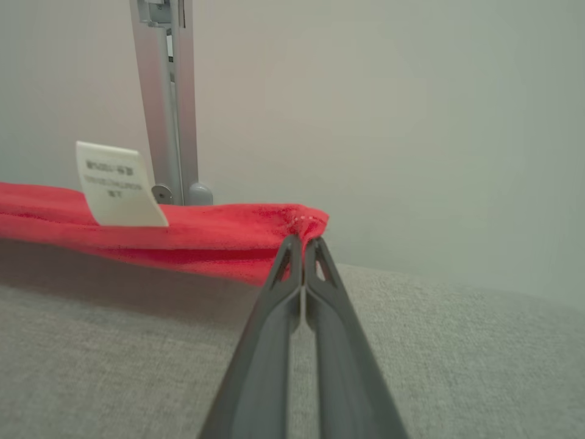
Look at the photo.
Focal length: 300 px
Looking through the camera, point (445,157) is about 17 inches away.
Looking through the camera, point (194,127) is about 17 inches away.
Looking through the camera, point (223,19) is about 14 inches away.
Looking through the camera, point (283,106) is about 16 inches away.
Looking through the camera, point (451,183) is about 18 inches away.
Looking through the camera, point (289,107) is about 16 inches away.
